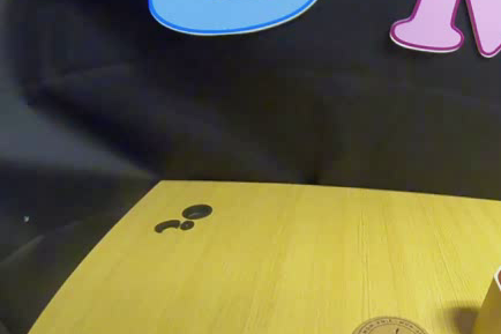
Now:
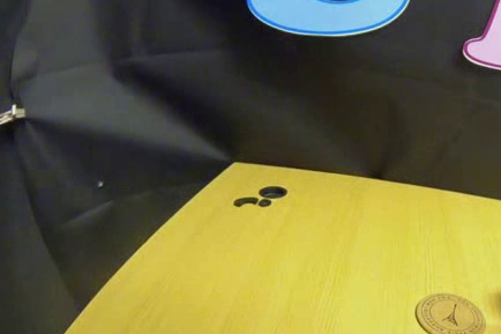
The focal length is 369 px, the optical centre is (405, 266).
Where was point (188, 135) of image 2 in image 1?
[109, 157]
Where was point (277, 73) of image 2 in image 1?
[191, 80]
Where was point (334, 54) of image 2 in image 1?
[251, 54]
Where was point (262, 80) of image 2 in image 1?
[176, 89]
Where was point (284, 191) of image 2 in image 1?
[209, 209]
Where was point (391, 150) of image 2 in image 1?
[323, 153]
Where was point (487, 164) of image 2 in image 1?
[430, 158]
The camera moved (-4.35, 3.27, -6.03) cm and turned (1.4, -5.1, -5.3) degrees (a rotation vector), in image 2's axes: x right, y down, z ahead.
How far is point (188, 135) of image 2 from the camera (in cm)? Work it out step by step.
Match in image 1: (109, 157)
Lens distortion: too large to triangulate
Depth ≈ 60.0 cm
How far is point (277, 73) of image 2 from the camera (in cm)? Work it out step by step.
Match in image 1: (191, 80)
Lens distortion: too large to triangulate
Depth ≈ 55.3 cm
